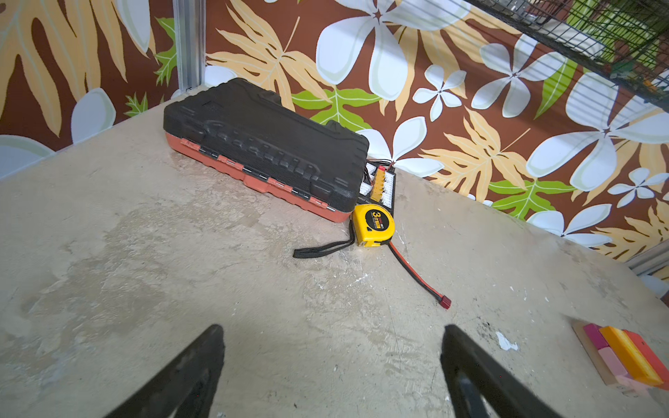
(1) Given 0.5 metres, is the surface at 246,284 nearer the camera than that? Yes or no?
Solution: yes
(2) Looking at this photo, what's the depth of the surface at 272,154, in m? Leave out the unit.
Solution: 0.295
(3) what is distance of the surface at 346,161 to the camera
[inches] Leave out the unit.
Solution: 13.7
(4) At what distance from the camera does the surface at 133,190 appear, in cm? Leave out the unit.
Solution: 25.9
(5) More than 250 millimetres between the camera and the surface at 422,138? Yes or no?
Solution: yes
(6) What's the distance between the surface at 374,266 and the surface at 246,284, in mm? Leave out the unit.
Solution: 158
